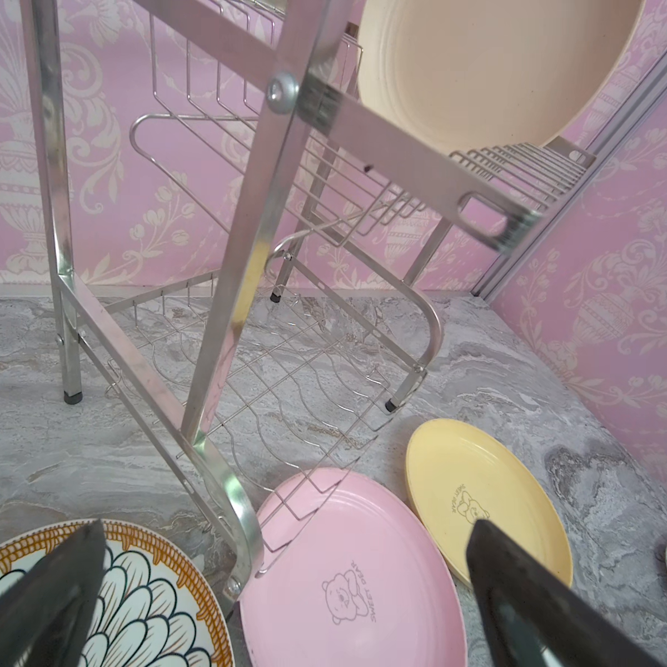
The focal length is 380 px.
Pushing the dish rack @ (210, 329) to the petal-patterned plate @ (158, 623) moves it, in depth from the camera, farther
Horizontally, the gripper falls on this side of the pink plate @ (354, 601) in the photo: left
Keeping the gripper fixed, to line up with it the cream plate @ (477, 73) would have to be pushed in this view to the left.
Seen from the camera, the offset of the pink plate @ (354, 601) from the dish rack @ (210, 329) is 0.094 meters right, 0.225 meters down and 0.164 meters forward.
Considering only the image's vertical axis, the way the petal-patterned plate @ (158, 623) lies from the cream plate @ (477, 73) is down.
